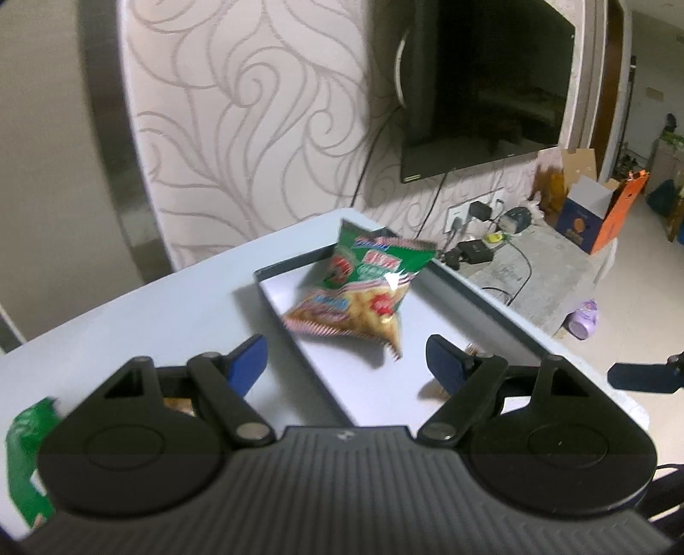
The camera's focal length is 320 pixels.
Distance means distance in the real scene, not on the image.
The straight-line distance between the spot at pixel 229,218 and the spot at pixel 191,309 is 0.236 meters.
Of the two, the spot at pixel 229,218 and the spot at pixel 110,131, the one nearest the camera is the spot at pixel 110,131.
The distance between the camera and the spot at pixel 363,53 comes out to 0.487 meters.
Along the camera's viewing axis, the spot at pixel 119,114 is 0.278 meters out.
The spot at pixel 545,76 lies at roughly 0.723 meters from the camera.
